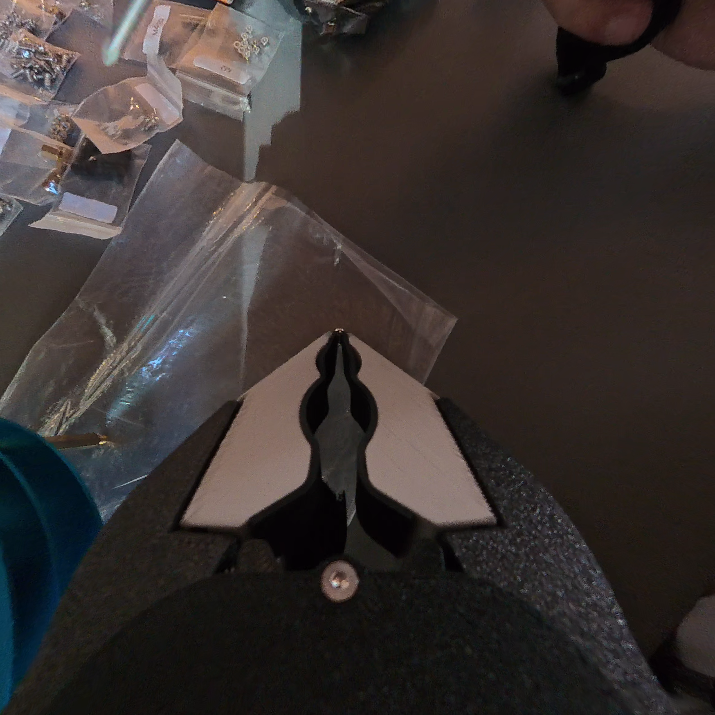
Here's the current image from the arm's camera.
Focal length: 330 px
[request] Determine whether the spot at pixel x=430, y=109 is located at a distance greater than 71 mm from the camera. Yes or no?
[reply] yes
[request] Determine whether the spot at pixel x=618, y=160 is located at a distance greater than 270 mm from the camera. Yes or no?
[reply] no
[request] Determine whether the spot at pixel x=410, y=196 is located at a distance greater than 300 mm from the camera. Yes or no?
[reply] no
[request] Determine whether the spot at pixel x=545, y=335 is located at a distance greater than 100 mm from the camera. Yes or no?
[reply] yes
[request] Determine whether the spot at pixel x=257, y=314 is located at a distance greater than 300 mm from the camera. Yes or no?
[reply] no
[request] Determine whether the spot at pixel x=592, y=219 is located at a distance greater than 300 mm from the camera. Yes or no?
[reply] no
